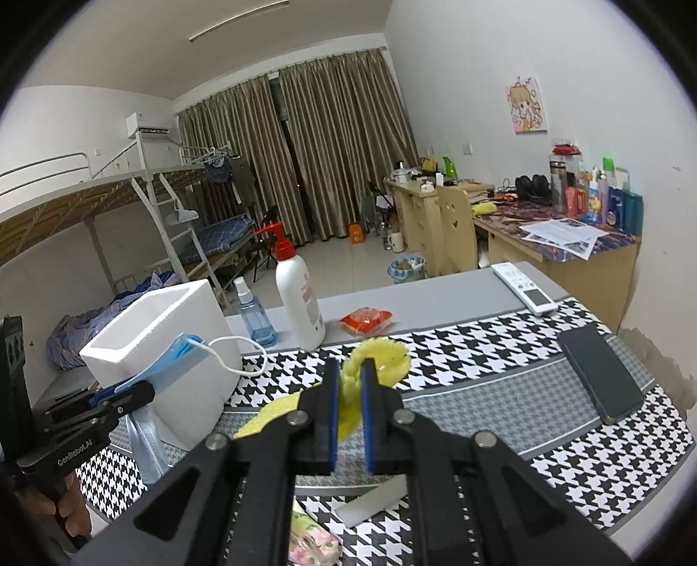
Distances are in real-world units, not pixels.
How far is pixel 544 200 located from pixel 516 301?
2.915 ft

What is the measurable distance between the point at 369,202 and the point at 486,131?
203.2 centimetres

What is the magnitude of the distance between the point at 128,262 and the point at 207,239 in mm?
1170

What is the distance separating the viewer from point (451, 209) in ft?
3.473

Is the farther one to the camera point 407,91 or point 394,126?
point 394,126

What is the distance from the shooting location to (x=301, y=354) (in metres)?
0.408

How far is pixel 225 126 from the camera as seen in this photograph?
9.956 feet

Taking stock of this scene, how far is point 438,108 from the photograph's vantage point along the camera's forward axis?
78.91 inches

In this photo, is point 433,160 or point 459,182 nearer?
point 459,182

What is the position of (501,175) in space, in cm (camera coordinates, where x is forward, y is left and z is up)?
(143.3, -101.7, 80.8)

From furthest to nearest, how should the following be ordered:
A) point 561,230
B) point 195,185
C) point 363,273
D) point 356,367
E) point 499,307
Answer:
1. point 195,185
2. point 363,273
3. point 561,230
4. point 499,307
5. point 356,367

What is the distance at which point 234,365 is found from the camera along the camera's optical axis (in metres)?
0.364

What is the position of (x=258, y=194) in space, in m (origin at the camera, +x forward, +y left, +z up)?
(3.539, 1.320, 1.482)

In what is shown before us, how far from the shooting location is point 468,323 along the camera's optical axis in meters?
0.382

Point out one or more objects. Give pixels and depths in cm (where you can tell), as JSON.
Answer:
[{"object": "orange snack packet", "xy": [367, 320], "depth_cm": 41.0}, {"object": "dark phone", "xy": [603, 375]}, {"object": "white remote control", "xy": [525, 290], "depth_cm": 38.7}, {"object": "small blue spray bottle", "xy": [252, 311], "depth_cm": 41.9}]

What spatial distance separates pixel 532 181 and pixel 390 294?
3.348ft

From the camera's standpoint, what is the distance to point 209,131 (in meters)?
3.068

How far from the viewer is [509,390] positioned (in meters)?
0.255
